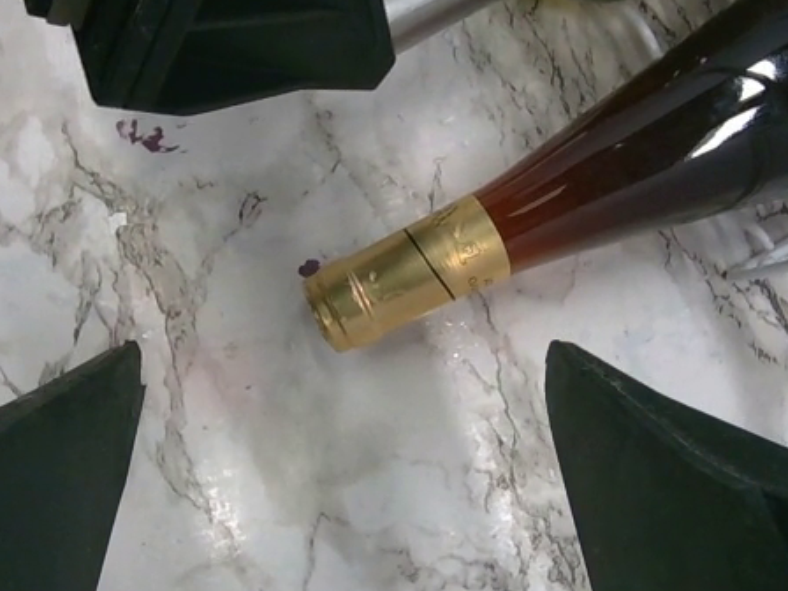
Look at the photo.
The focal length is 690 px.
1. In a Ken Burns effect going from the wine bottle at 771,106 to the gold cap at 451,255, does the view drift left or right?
Left
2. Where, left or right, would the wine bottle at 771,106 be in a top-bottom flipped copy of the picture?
Right
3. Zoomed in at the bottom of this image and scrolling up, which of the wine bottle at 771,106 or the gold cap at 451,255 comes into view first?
The gold cap
